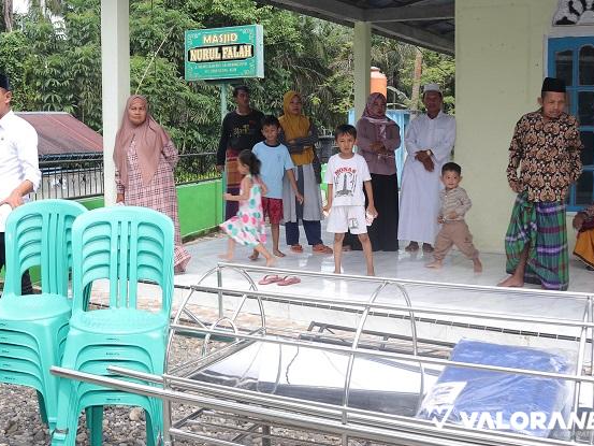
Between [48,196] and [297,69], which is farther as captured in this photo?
[297,69]

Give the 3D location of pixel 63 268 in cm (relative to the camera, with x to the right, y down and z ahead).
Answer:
(-123, 24, 419)

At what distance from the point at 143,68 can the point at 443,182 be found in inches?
512

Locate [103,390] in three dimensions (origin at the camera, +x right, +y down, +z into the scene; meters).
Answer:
(-0.81, 0.70, 3.35)

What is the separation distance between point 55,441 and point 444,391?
1631 mm

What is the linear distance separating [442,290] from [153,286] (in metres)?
2.54

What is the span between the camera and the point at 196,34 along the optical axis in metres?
10.3

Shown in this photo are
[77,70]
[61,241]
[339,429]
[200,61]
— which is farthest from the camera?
[77,70]

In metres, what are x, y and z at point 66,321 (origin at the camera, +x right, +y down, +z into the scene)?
(-1.09, 0.47, 3.76)

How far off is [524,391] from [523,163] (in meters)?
3.41

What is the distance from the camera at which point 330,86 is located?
23.8m

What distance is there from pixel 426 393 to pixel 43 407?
2.21 meters

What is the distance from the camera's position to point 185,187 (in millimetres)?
10648

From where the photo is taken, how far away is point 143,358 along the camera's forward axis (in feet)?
11.0

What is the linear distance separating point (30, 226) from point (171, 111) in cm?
1551

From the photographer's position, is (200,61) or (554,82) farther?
(200,61)

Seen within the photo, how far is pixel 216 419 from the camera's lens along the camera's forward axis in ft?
13.5

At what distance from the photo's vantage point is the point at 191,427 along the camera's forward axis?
11.6ft

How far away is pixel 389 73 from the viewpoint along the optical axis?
29150 millimetres

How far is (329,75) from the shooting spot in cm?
2422

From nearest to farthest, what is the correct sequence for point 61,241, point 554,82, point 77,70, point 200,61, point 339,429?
point 339,429, point 61,241, point 554,82, point 200,61, point 77,70

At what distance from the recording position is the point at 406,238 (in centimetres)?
801

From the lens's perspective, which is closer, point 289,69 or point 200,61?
point 200,61
